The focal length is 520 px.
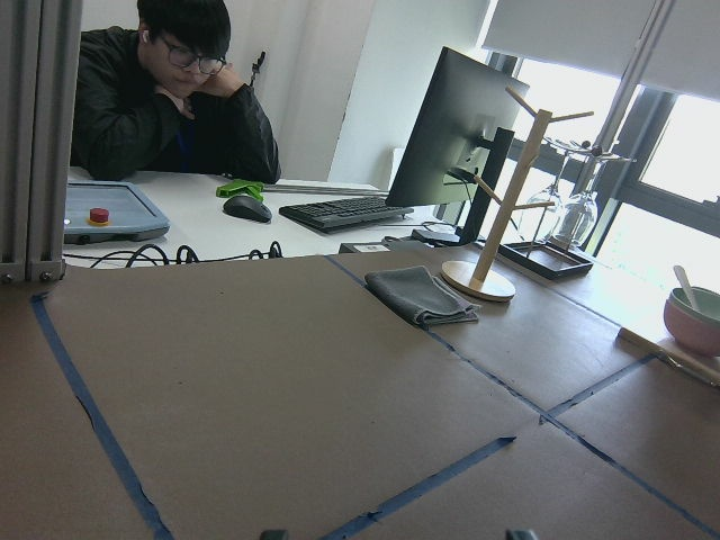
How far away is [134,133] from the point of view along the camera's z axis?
112.4 cm

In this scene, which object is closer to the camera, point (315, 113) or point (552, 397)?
point (552, 397)

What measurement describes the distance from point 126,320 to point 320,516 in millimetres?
275

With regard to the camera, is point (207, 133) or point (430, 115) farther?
point (207, 133)

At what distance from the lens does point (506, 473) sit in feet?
1.484

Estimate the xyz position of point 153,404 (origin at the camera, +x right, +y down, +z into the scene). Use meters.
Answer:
(-0.163, 0.103, 0.411)

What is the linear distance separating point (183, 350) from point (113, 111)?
0.844 m

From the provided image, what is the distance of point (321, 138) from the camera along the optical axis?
2.380 metres

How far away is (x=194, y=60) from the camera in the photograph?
1.153 metres

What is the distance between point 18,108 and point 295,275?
14.37 inches

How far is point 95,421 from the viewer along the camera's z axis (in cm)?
37.7

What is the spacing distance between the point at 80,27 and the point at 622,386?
2.345ft

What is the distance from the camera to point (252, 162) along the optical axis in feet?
4.520

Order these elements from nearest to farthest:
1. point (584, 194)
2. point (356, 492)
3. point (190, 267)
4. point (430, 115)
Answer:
point (356, 492) < point (190, 267) < point (430, 115) < point (584, 194)

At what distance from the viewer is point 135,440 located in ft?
1.224

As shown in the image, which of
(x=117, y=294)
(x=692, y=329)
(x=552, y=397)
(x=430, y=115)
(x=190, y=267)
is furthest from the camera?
(x=430, y=115)

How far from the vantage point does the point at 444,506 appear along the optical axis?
39.6cm

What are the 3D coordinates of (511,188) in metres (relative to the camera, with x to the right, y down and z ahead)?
(0.229, -0.129, 0.796)

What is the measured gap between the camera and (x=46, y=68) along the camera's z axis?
436 millimetres

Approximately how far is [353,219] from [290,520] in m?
1.000

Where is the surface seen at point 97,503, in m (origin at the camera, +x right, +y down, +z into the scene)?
(-0.161, 0.141, 0.319)

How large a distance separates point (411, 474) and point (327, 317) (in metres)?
0.244

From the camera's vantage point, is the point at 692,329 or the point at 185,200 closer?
the point at 692,329
